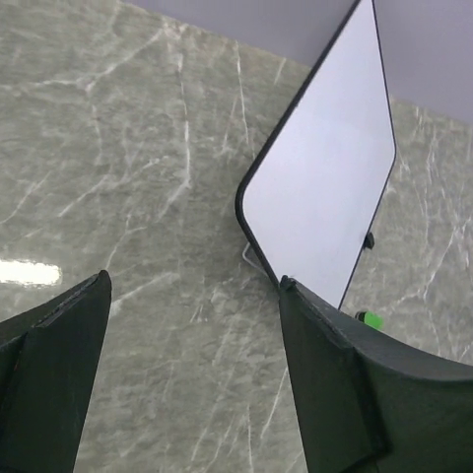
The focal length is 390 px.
How far left or right of the fingertips is the whiteboard at (310,192)? No need to be exact. Tell me briefly. -> Probably 12 centimetres right.
How far does the TCP still need to travel forward to reach the level of the whiteboard at (310,192)? No need to be exact. Tell me briefly. -> The whiteboard at (310,192): 24 centimetres.
